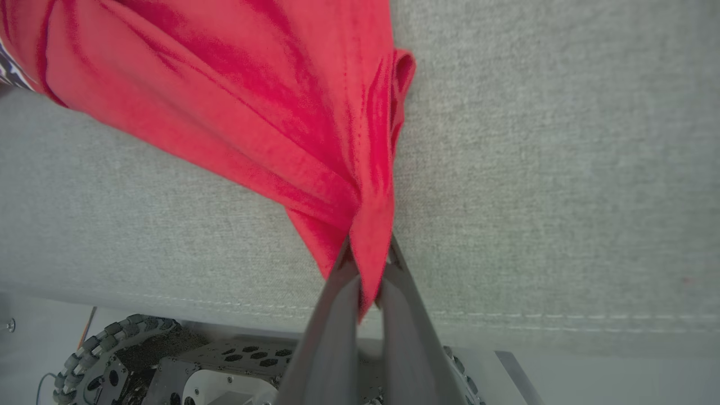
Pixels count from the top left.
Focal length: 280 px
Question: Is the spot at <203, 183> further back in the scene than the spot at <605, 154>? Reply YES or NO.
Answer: YES.

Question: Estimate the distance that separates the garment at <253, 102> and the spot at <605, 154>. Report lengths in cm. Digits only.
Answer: 12.6

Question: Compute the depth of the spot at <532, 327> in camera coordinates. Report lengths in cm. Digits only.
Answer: 10.7

